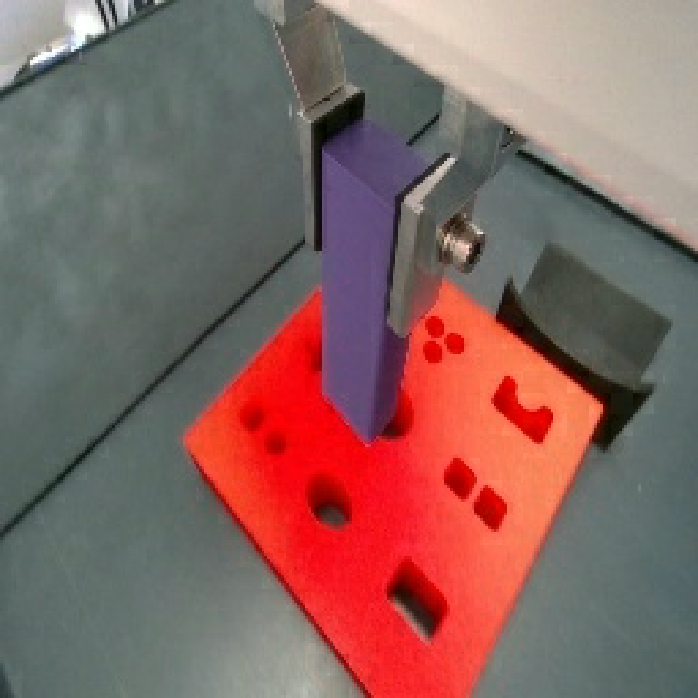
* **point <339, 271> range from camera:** 159 mm
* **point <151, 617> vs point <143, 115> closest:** Point <151, 617>
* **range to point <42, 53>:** 567 mm
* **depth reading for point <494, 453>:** 311 mm
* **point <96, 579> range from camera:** 327 mm
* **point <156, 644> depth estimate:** 307 mm
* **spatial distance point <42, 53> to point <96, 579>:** 538 mm
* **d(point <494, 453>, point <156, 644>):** 267 mm
